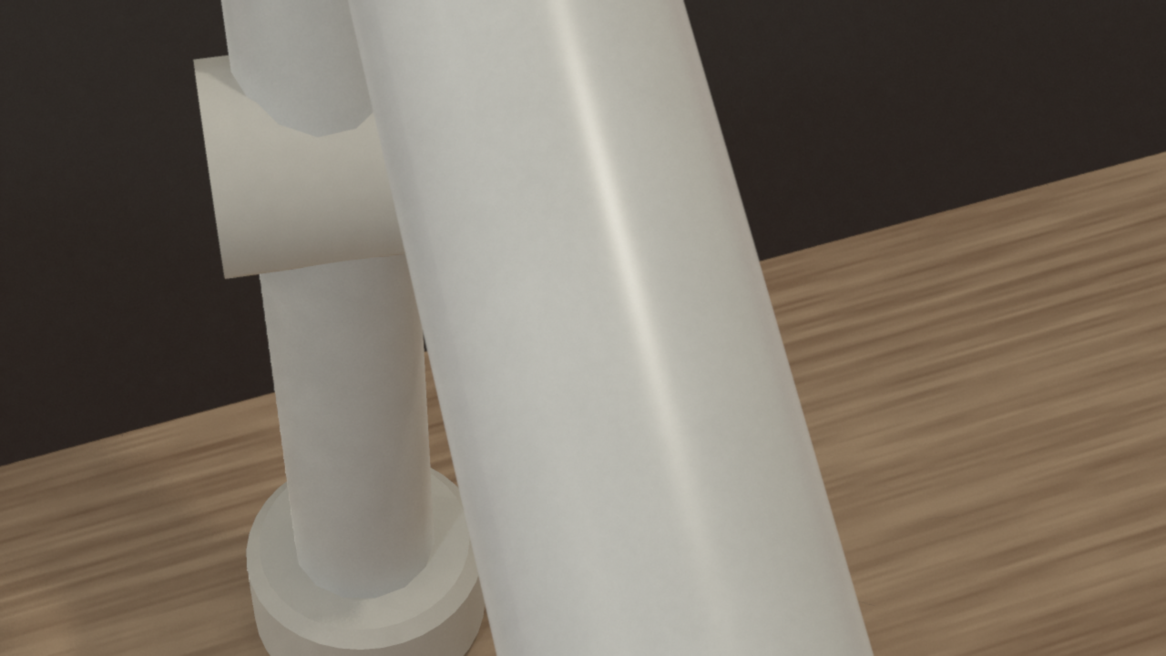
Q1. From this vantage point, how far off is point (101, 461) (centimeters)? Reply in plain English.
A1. Around 76 cm.

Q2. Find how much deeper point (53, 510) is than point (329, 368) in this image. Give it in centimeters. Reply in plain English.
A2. Depth difference is 14 cm.

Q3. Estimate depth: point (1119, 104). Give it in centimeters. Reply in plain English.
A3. It's roughly 140 cm from the lens.

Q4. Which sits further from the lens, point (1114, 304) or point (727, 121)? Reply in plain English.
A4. Point (727, 121), I'd say.

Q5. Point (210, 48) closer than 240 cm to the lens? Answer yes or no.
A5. yes

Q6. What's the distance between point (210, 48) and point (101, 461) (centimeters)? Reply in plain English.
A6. 40 cm

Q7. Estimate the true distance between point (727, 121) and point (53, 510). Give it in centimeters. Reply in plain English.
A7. 62 cm

